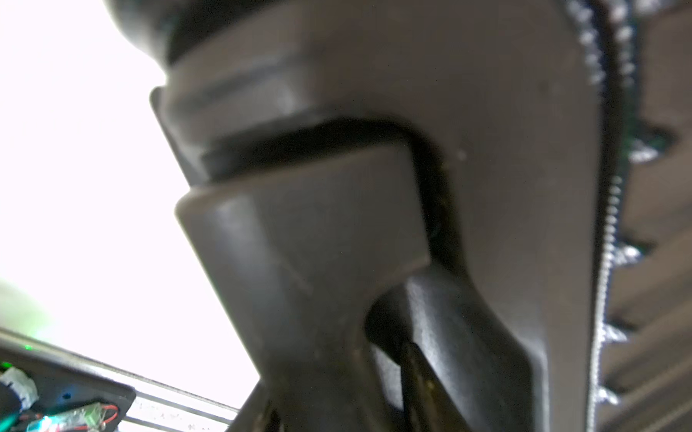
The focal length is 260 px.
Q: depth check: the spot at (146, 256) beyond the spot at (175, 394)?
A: no
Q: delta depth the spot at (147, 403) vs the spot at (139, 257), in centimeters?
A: approx. 4.3 cm
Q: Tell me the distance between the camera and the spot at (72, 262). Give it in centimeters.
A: approx. 21.4 cm
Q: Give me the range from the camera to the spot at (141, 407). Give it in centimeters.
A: approx. 26.7 cm
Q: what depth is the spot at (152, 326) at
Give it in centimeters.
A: approx. 24.5 cm
